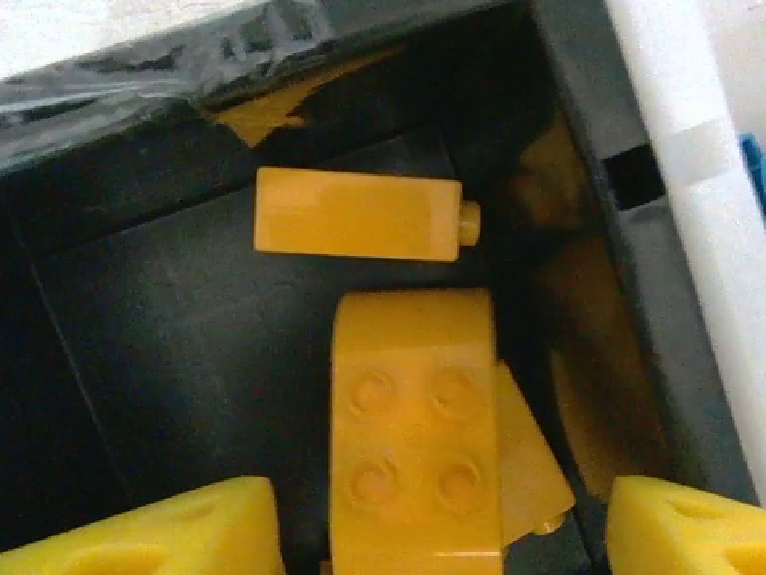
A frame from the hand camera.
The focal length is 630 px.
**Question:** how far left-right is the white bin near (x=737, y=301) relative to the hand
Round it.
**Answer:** right: 4 centimetres

